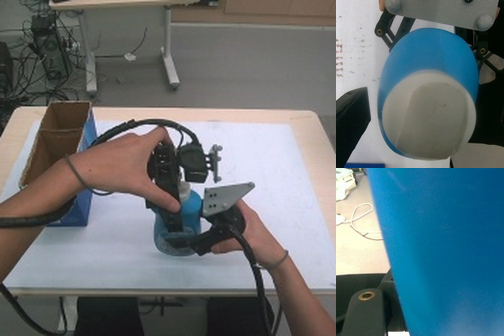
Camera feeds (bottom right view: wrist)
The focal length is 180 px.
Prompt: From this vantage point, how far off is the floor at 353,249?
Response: 170.9 cm.

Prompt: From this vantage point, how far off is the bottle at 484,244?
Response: 4.1 cm.

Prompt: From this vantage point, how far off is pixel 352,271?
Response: 149.2 cm.

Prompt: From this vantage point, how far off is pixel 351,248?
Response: 173.1 cm.

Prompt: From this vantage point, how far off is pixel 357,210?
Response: 232.0 cm.

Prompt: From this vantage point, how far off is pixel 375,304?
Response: 7.4 cm.

